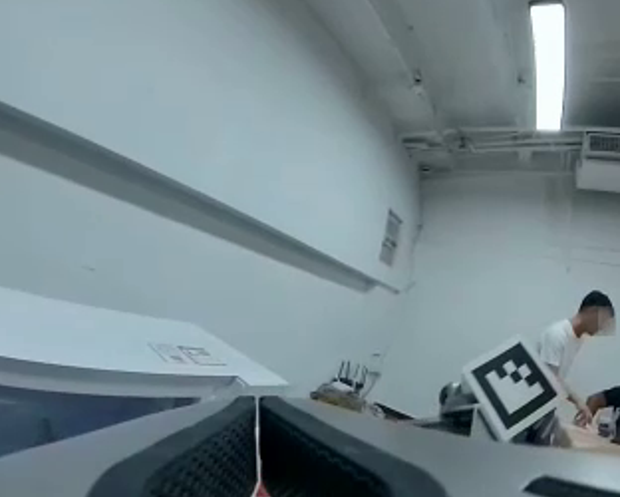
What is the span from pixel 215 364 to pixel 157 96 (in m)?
1.246

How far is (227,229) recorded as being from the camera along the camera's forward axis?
1.708 meters

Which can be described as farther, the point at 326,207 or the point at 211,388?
the point at 326,207

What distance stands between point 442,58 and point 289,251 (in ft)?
6.863

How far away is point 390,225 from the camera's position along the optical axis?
3.104 meters

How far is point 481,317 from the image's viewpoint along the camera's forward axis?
3.093 metres

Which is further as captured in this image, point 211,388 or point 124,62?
point 124,62

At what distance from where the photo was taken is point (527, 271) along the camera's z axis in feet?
9.743

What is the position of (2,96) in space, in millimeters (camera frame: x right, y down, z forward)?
(-1032, -550, 643)

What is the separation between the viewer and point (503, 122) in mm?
2810

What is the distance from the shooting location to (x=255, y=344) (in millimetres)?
1964

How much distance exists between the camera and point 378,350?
338.3 cm

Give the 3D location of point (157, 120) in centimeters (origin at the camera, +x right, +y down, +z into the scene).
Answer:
(-64.7, -57.2, 114.4)

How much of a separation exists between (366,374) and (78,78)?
11.175ft

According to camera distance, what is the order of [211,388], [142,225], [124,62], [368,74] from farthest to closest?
[368,74] > [142,225] > [124,62] > [211,388]

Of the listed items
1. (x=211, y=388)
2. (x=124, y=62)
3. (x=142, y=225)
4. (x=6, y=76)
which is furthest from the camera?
(x=142, y=225)

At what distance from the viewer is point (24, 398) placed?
308 mm

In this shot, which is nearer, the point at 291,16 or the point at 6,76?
the point at 6,76

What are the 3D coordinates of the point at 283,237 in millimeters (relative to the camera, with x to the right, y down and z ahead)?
(-184, -77, 2084)

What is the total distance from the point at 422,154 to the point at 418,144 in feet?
0.871

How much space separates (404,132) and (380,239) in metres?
1.211

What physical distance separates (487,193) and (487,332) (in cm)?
157.0

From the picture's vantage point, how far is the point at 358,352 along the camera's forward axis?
314.3cm
